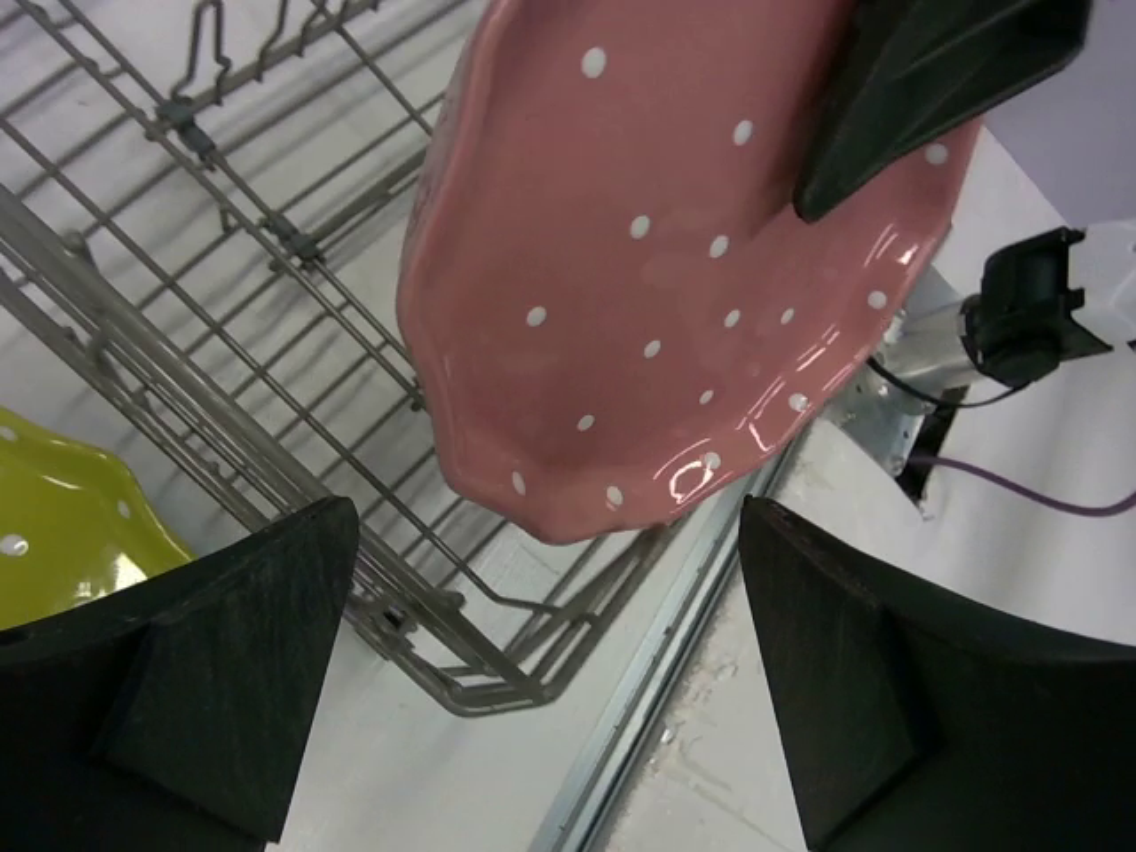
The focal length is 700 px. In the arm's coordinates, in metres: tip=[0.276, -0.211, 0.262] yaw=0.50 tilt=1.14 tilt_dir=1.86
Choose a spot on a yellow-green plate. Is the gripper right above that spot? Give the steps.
Yellow-green plate: pixel (84, 536)
Spot straight below the gripper: (491, 524)
Gap right in the picture ≈ -0.122 m
Gap up in the picture ≈ 0.004 m
Picture right, in the arm's axes = (cos(yaw), sin(yaw)) = (cos(0.50), sin(0.50)) = (0.878, 0.479)
Picture up, in the arm's axes = (-sin(yaw), cos(yaw)) = (-0.479, 0.878)
Move = gap right × picture right + gap up × picture up = -0.122 × (0.878, 0.479) + 0.004 × (-0.479, 0.878) = (-0.109, -0.055) m
Target = tip + move = (0.276, -0.211) + (-0.109, -0.055) = (0.167, -0.266) m
Length of the move = √((-0.109)² + (-0.055)²) = 0.122 m
Lined up (within 0.02 m)? 0.122 ≥ 0.02, so no
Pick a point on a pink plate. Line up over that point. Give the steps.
Pink plate: pixel (625, 318)
Spot straight below the gripper: (491, 524)
Gap right in the picture ≈ 0.029 m
Gap up in the picture ≈ 0.054 m
Picture right, in the arm's axes = (cos(yaw), sin(yaw)) = (cos(0.50), sin(0.50)) = (0.878, 0.479)
Picture up, in the arm's axes = (-sin(yaw), cos(yaw)) = (-0.479, 0.878)
Move = gap right × picture right + gap up × picture up = 0.029 × (0.878, 0.479) + 0.054 × (-0.479, 0.878) = (0.000, 0.061) m
Target = tip + move = (0.276, -0.211) + (0.000, 0.061) = (0.276, -0.150) m
Length of the move = √(0.000² + 0.061²) = 0.061 m
Lined up before the move (within 0.02 m)? 0.061 ≥ 0.02, so no
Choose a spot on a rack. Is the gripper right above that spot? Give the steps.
Rack: pixel (199, 244)
Spot straight below the gripper: (491, 524)
Gap right in the picture ≈ -0.098 m
Gap up in the picture ≈ 0.165 m
Picture right, in the arm's axes = (cos(yaw), sin(yaw)) = (cos(0.50), sin(0.50)) = (0.878, 0.479)
Picture up, in the arm's axes = (-sin(yaw), cos(yaw)) = (-0.479, 0.878)
Move = gap right × picture right + gap up × picture up = -0.098 × (0.878, 0.479) + 0.165 × (-0.479, 0.878) = (-0.165, 0.098) m
Target = tip + move = (0.276, -0.211) + (-0.165, 0.098) = (0.111, -0.113) m
Length of the move = √((-0.165)² + 0.098²) = 0.192 m
Lined up (within 0.02 m)? 0.192 ≥ 0.02, so no
